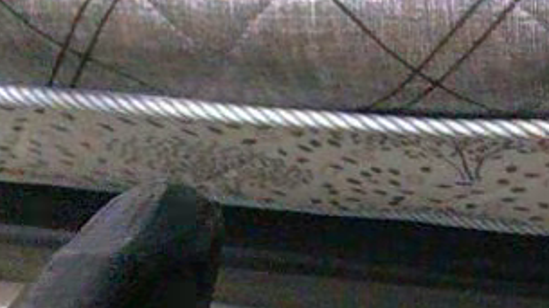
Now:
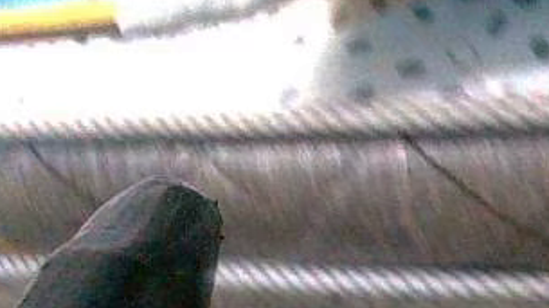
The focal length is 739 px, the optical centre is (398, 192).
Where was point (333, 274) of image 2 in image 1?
[247, 110]
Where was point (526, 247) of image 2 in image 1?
[413, 85]
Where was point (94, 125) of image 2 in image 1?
out of view
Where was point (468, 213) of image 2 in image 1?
[367, 52]
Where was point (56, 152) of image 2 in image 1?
out of view
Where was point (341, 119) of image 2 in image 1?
out of view
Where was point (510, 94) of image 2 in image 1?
out of view
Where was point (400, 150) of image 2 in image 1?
out of view
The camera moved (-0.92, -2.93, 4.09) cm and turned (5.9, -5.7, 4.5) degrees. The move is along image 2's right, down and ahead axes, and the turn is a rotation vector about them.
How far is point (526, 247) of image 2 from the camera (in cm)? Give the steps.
Same point in image 1: (413, 85)
Lens distortion: small
Without the rotation = (413, 85) rotated by (-5.9, 5.7, -4.5) degrees = (481, 158)
Disparity in y = 158 - 247 = -89 px
Pixels from centre = 158 - 192 = -34 px
Depth = (focal length × move down - pixels from centre × move ahead) / disparity = (739 × (-2.93) - (-34) × 4.09) / (-89) = (-2165.27 - (-139.06)) / (-89) = -2026.21 / (-89) = 22.8 cm
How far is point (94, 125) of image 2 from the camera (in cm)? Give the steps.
Same point in image 1: out of view, so can't triangulate
Estimated depth ≈ 26.1 cm
